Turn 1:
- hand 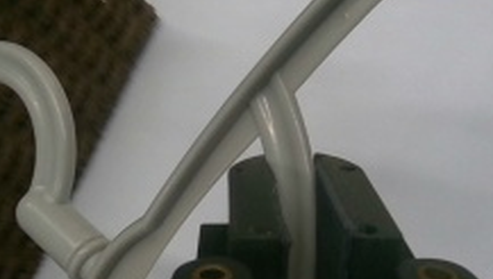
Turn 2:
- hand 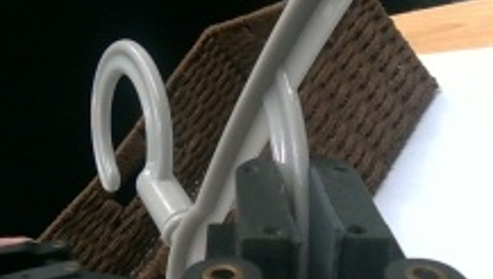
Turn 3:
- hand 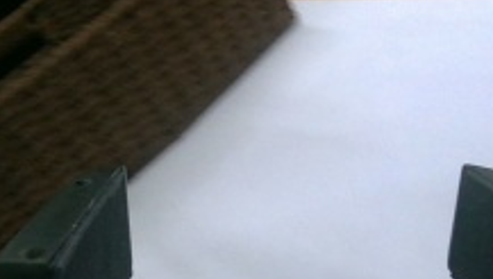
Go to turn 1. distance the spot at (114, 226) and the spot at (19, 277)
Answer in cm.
Roughly 5.7cm.
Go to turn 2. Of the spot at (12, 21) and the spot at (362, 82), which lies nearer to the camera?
the spot at (362, 82)
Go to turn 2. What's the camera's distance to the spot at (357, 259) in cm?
Its depth is about 7.6cm.
